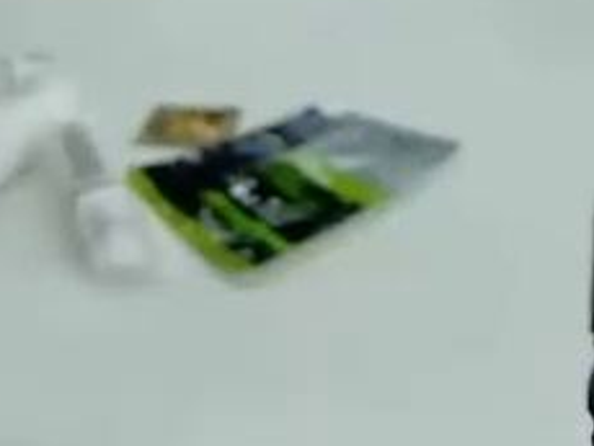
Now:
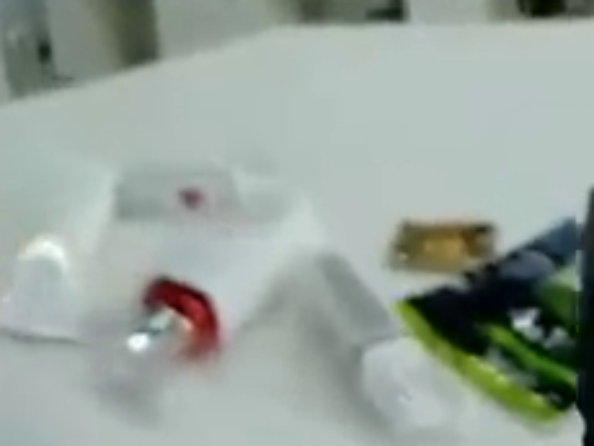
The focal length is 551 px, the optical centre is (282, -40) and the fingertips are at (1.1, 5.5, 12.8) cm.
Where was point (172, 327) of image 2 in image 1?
out of view
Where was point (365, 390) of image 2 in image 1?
[77, 233]
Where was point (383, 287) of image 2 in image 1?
[120, 155]
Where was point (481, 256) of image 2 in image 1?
[220, 135]
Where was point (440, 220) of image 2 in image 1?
[192, 105]
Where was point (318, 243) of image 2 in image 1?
[67, 117]
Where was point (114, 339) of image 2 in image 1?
out of view
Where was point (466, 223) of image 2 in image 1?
[214, 107]
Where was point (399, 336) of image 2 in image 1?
[108, 185]
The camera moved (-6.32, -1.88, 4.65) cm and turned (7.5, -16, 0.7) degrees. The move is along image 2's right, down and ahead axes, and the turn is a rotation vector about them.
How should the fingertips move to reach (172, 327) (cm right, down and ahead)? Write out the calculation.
In image 1: out of view, so can't triangulate
Depth ≈ 20.5 cm
Right of the camera ≈ -5.0 cm
Down from the camera ≈ 16.7 cm
Offset = (right, down, depth) - fingertips = (-5.0, 16.7, 20.5) - (1.1, 5.5, 12.8) = (-6.1, 11.2, 7.7) cm
Between the fingers? no
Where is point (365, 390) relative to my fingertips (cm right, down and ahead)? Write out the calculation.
In image 1: (77, 233)
Lens distortion: too large to triangulate
Depth ≈ 18.2 cm
Right of the camera ≈ 3.6 cm
Down from the camera ≈ 18.7 cm
Offset = (right, down, depth) - fingertips = (3.6, 18.7, 18.2) - (1.1, 5.5, 12.8) = (2.5, 13.2, 5.4) cm
Between the fingers? no
